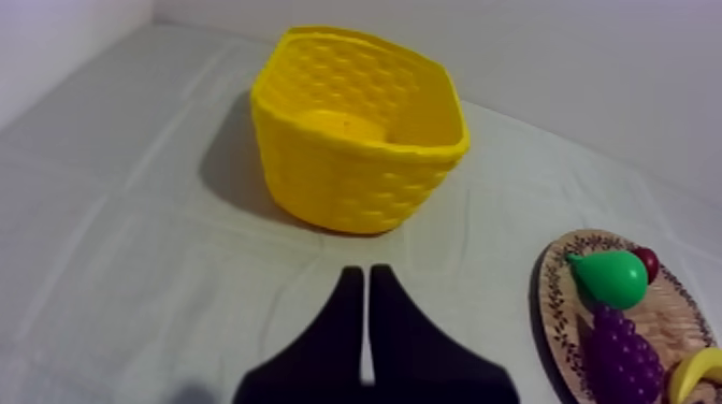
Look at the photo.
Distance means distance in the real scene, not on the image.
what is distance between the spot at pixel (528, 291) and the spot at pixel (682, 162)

~25.6 inches

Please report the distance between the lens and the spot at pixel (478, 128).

Roughly 25.4 inches from the viewpoint.

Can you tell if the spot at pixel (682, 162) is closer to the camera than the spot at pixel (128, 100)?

No

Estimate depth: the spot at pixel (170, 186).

I'd say 14.9 inches.

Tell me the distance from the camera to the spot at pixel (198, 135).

It's about 17.6 inches away.

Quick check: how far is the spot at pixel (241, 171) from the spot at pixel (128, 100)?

Estimated: 8.1 inches.

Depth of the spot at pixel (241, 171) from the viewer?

16.6 inches from the camera.

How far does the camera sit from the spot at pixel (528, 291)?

Its depth is about 15.7 inches.

